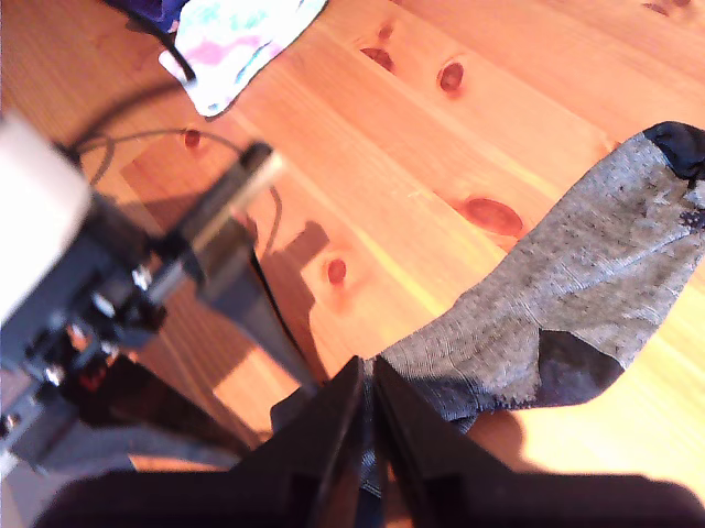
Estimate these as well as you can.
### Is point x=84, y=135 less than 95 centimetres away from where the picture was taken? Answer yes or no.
Yes

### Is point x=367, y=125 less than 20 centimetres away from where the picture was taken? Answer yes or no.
No

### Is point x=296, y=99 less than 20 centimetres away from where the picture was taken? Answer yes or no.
No

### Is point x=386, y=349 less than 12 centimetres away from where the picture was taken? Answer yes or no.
No

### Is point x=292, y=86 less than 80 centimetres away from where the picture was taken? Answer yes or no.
Yes

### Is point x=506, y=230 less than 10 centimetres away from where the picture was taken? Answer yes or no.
No

